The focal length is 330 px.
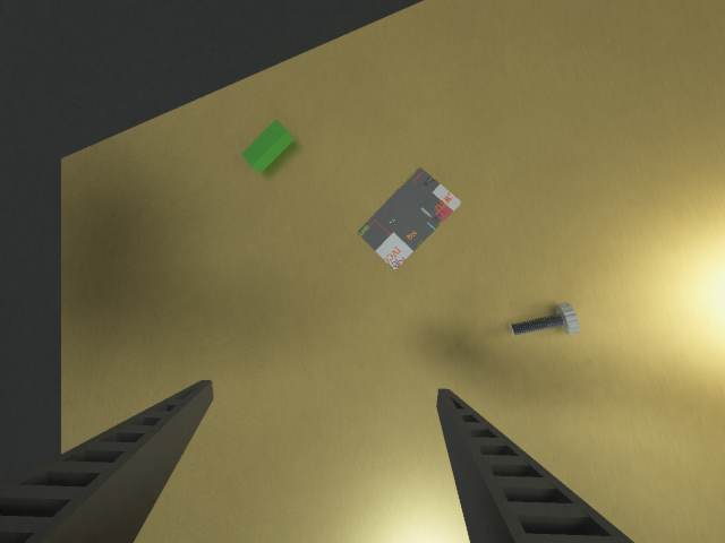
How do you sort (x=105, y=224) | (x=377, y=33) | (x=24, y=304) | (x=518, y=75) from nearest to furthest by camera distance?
(x=518, y=75)
(x=377, y=33)
(x=105, y=224)
(x=24, y=304)

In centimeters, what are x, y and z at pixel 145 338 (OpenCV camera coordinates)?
(-25.6, 8.0, 38.7)

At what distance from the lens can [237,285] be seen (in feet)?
1.169

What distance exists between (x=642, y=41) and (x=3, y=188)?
2760 millimetres

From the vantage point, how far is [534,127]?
0.927ft

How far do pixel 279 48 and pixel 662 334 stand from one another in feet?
5.236

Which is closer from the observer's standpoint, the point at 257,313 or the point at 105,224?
the point at 257,313

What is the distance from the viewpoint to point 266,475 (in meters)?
0.320

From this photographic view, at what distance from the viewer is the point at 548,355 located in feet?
0.849

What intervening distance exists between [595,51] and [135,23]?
2220 millimetres

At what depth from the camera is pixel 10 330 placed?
5.505 feet

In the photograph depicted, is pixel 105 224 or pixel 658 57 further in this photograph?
pixel 105 224

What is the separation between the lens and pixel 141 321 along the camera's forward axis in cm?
39.2

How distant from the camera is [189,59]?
4.978 ft

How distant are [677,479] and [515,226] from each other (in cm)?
20.8

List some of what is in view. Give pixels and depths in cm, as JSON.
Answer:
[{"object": "block", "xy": [267, 146], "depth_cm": 34.5}, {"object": "card", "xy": [408, 217], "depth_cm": 30.6}, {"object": "bolt", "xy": [560, 319], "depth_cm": 24.5}]

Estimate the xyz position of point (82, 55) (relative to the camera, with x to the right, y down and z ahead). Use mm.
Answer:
(-1515, -1166, 1769)

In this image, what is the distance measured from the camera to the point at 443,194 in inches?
11.76
